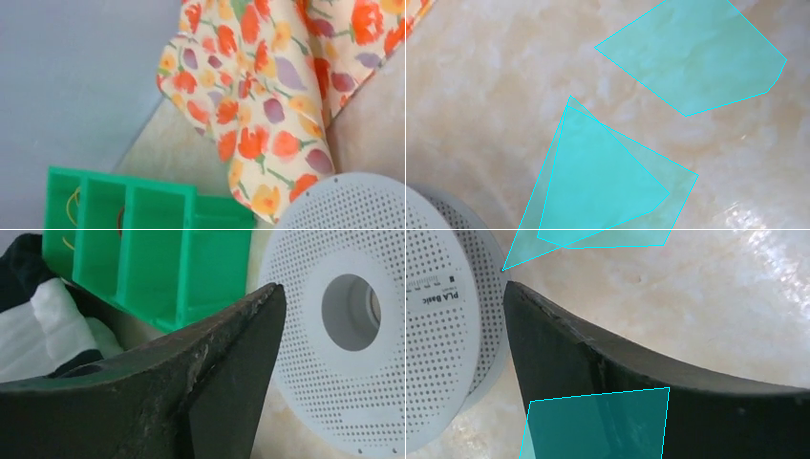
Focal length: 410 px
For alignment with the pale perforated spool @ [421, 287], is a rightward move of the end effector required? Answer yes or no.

Yes.

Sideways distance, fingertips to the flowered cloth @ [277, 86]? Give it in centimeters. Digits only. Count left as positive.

10.7

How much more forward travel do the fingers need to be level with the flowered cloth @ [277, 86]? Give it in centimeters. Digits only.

24.8

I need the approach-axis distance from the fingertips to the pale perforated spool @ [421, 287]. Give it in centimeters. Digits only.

6.3

